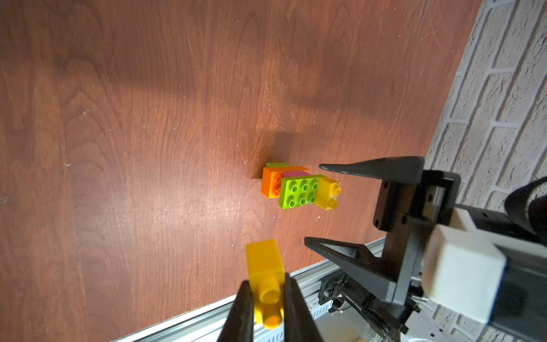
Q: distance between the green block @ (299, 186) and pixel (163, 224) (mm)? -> 161 millimeters
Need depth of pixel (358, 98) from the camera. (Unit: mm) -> 324 millimeters
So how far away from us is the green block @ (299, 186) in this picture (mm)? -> 225 millimeters
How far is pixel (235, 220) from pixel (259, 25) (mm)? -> 223 millimeters
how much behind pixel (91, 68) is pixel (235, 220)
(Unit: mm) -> 114 millimeters
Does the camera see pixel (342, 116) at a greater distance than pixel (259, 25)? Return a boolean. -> True
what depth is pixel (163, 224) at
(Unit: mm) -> 218 millimeters
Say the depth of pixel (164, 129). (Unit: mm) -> 192 millimeters
